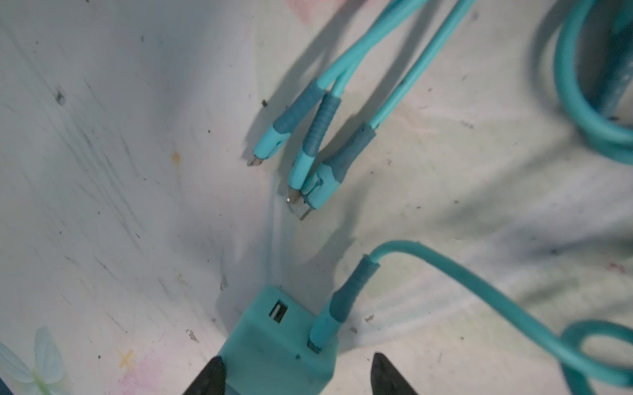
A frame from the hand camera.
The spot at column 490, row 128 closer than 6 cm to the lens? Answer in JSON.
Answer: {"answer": false}
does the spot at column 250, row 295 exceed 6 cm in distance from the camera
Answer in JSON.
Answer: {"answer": true}
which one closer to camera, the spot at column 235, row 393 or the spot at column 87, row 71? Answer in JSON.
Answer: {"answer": "spot at column 235, row 393"}
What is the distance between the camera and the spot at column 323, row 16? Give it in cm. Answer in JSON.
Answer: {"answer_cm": 8.8}
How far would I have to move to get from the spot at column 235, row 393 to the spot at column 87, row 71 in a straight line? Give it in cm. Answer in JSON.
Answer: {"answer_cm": 15.0}
